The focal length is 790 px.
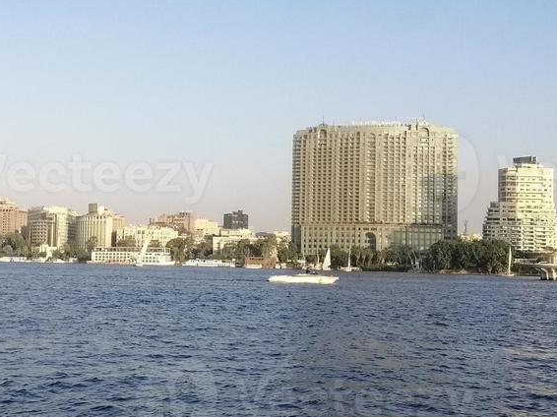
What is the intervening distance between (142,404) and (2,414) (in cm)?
629

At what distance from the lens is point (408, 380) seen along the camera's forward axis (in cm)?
4524

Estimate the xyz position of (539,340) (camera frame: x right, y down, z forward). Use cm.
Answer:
(2166, 1127, 7106)

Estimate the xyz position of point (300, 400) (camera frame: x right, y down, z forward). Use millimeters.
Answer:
(922, 9042, 37681)

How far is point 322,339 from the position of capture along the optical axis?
64.3 meters

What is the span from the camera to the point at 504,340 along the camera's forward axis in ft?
229

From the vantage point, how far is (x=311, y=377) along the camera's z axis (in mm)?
44902

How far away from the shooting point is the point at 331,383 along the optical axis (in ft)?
141

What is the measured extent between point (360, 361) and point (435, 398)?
1312cm

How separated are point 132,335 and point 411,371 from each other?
24.0 meters

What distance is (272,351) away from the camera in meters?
56.1

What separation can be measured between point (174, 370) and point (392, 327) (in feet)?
122

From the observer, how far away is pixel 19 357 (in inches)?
1874

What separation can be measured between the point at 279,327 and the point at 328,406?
38.0 m

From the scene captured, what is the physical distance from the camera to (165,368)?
1790 inches

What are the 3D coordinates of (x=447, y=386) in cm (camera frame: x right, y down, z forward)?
(870, 943, 4369)

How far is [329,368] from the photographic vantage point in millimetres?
48519

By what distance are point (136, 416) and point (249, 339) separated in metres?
31.4
